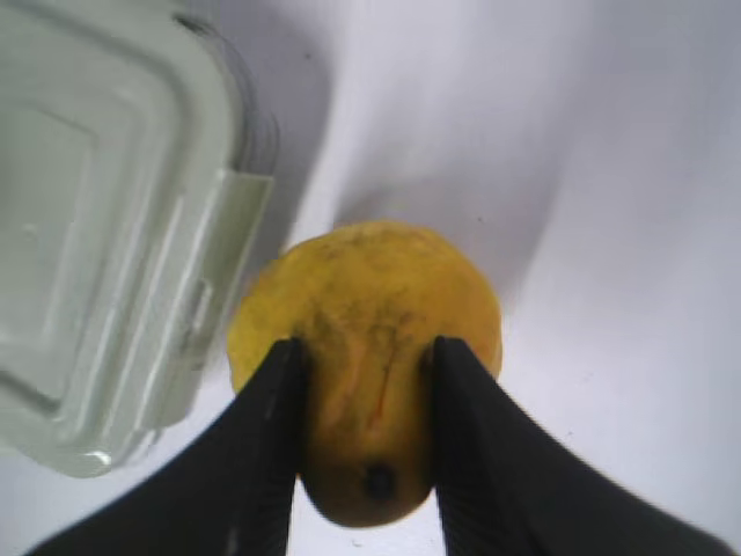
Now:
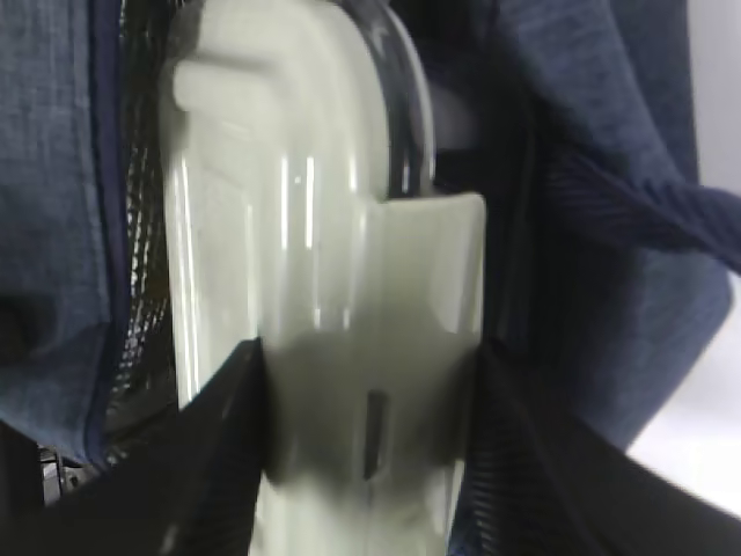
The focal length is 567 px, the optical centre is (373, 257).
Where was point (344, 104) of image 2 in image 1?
out of view
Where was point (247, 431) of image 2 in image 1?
on the gripper
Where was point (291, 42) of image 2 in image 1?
out of view
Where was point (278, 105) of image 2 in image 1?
out of view
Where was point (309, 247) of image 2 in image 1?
out of view
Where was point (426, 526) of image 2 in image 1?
out of view
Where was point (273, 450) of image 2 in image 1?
on the gripper
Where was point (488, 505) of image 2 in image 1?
on the gripper
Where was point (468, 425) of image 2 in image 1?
on the gripper
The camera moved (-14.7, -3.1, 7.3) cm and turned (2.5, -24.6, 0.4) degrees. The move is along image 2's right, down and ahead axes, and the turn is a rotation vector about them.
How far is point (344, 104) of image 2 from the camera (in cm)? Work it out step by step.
Match in image 1: out of view, so can't triangulate
Depth ≈ 8.6 cm
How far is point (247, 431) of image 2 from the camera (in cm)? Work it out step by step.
Match in image 1: it moves with the camera, so can't triangulate
Depth ≈ 9.0 cm
